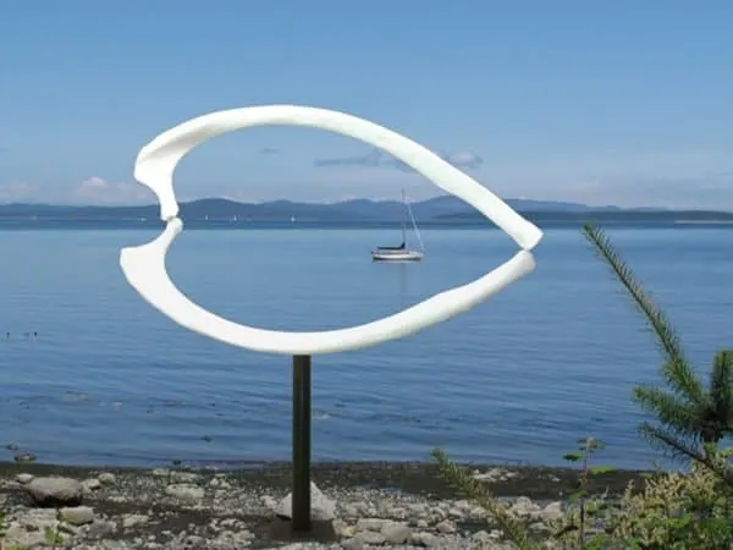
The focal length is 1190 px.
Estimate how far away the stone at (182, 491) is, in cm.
1065.6
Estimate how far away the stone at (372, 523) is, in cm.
913.3
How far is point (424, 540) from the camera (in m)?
8.797
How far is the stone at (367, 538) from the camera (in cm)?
865.6
